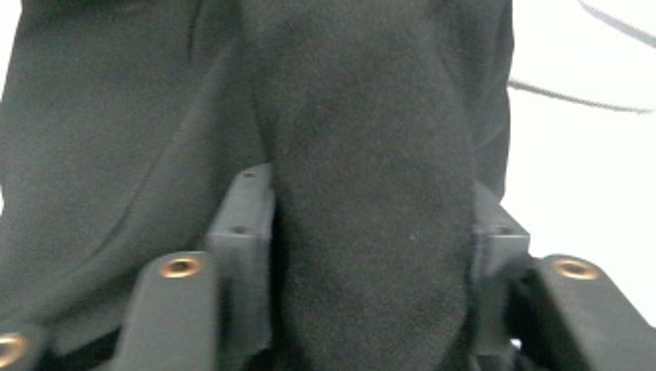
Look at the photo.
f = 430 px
In this picture, how far from the camera is the point at [30, 320]? (in centimeters)
11.2 centimeters
Depth estimate for the point at [439, 74], please. (in centimeters)
8.2 centimeters
Please tell me the depth of the point at [228, 282] as seen from the camera. (in centimeters)
7.6 centimeters
Which is closer to the camera if you compare the point at [98, 92] and the point at [308, 90]?
the point at [308, 90]
How far away does the point at [589, 28] sit from the point where this was shot? (in centimeters)
19.4 centimeters
